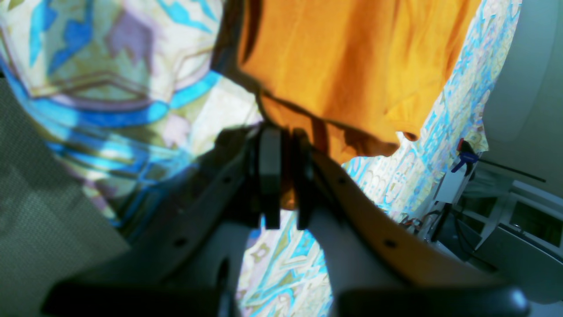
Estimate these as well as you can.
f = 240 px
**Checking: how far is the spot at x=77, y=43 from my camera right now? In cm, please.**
6.2 cm.

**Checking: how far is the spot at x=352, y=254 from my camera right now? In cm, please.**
6.6 cm.

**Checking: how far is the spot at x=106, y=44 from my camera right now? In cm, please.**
6.6 cm.

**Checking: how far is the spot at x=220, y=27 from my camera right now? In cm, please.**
8.4 cm.

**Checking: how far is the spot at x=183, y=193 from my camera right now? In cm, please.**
10.1 cm.

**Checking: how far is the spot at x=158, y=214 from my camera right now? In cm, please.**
9.7 cm.

